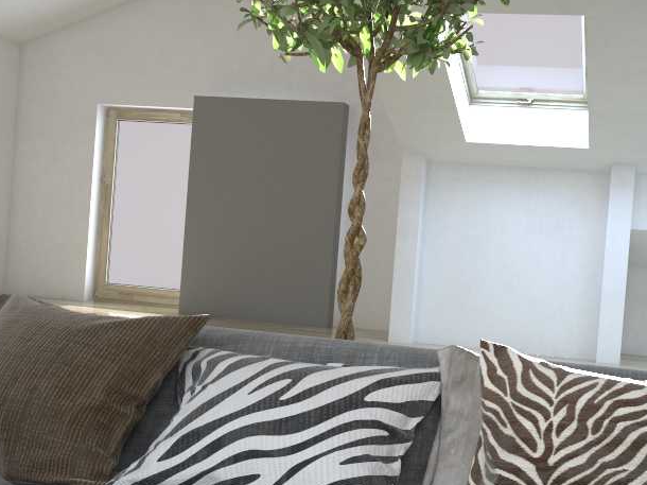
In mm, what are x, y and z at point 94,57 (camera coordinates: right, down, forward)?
(-2465, -2004, 10613)

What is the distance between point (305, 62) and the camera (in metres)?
9.85

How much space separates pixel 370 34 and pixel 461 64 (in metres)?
5.25

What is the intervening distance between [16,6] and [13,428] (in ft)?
29.3

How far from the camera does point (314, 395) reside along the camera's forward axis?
1.69 meters

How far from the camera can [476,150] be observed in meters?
8.16

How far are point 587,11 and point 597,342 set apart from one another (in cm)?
307

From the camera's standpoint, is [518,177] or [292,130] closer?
[518,177]

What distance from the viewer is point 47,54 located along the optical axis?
10796mm

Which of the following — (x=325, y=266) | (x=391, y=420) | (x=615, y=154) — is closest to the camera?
(x=391, y=420)

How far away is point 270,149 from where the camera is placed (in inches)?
378

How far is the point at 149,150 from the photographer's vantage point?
10.6 meters

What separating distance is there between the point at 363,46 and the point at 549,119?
590 centimetres

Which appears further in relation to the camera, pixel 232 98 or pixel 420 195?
pixel 232 98

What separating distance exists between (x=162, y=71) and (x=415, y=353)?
8.91 metres

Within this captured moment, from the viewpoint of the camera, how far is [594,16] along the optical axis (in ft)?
19.9

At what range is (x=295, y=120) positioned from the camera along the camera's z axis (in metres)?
9.54

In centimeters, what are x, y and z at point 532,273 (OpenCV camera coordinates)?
(186, 27, 824)

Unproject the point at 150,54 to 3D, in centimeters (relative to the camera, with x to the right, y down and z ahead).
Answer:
(-184, -201, 1041)

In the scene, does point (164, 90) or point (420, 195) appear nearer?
point (420, 195)

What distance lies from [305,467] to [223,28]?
29.6ft

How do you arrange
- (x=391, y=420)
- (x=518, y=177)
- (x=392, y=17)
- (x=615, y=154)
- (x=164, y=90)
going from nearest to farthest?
(x=391, y=420) → (x=392, y=17) → (x=615, y=154) → (x=518, y=177) → (x=164, y=90)

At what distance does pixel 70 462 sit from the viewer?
174cm
